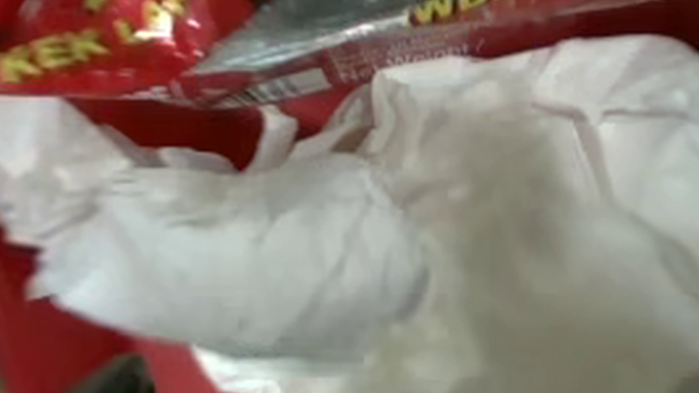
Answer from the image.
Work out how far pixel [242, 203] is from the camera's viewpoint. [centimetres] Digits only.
9.6
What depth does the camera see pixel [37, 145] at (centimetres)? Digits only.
10.7
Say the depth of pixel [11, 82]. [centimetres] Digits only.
9.7
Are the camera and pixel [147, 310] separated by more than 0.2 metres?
No.
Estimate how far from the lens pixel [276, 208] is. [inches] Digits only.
3.8
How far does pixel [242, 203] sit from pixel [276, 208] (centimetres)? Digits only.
0.4
